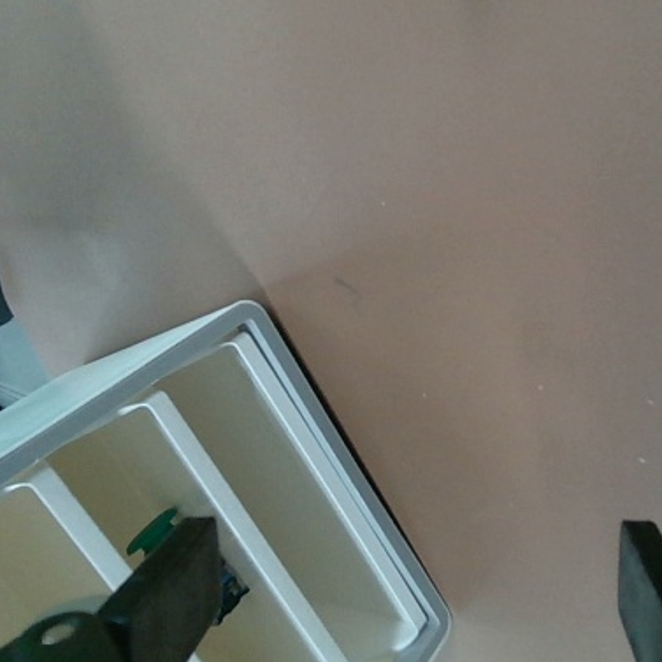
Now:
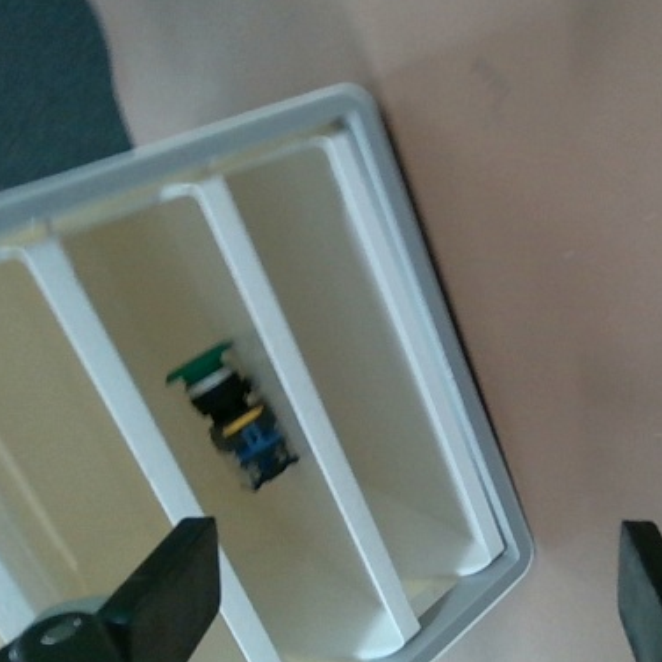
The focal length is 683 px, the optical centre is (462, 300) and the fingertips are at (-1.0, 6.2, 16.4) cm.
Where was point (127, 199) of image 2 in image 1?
[94, 423]
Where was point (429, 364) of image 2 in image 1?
[341, 492]
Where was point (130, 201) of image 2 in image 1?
[97, 423]
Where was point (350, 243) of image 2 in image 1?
[263, 411]
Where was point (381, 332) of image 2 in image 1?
[299, 473]
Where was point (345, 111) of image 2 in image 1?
[244, 320]
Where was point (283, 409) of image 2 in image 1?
[231, 551]
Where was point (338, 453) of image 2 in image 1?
[283, 574]
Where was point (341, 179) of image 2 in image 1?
[249, 367]
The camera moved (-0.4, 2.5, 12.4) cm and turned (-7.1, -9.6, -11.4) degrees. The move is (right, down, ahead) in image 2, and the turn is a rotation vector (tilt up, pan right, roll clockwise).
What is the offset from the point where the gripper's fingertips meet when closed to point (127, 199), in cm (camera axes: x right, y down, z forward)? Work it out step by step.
Match in image 1: (94, 423)
Lens distortion: small
Without the rotation = (94, 423) rotated by (7.1, 9.6, 11.4) degrees = (225, 274)
Parallax in x = 225 - 127 = 98 px
Pixels from centre = 225 - 462 = -237 px
Depth = (focal length * move right - pixels from centre * move ahead) / parallax = (683 * (-0.4) - (-237) * 12.4) / 98 = (-273.2 - (-2938.8)) / 98 = 2665.6 / 98 = 27.2 cm
Right of the camera ~ -13.5 cm
Down from the camera ~ -4.1 cm
Offset = (right, down, depth) - fingertips = (-13.5, -4.1, 27.2) - (-1.0, 6.2, 16.4) = (-12.5, -10.3, 10.8) cm
If I closed now, would that point be between the fingertips? no
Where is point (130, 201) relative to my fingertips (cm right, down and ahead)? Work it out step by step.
Match in image 1: (97, 423)
Lens distortion: small
Without the rotation = (97, 423) rotated by (7.1, 9.6, 11.4) degrees = (228, 274)
Parallax in x = 228 - 130 = 98 px
Pixels from centre = 228 - 462 = -234 px
Depth = (focal length * move right - pixels from centre * move ahead) / parallax = (683 * (-0.4) - (-234) * 12.4) / 98 = (-273.2 - (-2901.6)) / 98 = 2628.4 / 98 = 26.8 cm
Right of the camera = (x - centre x) * depth / focal length = (130 - 462) * 26.8 / 683 = -13.0 cm
Down from the camera = (y - centre y) * depth / focal length = (201 - 300) * 26.8 / 683 = -3.9 cm
Offset = (right, down, depth) - fingertips = (-13.0, -3.9, 26.8) - (-1.0, 6.2, 16.4) = (-12.0, -10.1, 10.4) cm
If I closed now, would that point be between the fingertips? no
